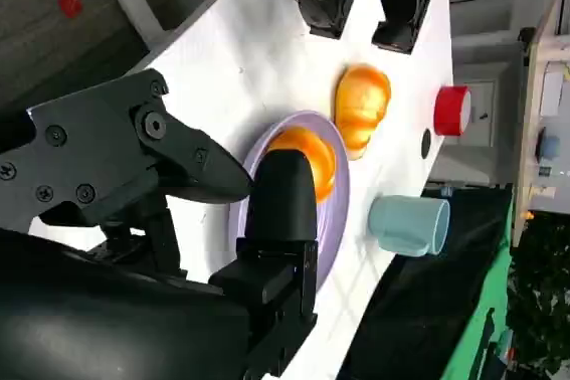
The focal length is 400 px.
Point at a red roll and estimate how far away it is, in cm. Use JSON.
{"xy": [451, 118], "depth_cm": 72.6}
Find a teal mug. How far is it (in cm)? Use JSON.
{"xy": [409, 226], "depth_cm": 53.4}
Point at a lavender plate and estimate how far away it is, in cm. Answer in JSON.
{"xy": [333, 209], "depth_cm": 44.6}
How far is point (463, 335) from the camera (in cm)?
90.1
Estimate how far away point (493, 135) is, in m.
1.955
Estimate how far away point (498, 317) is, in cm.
123.9
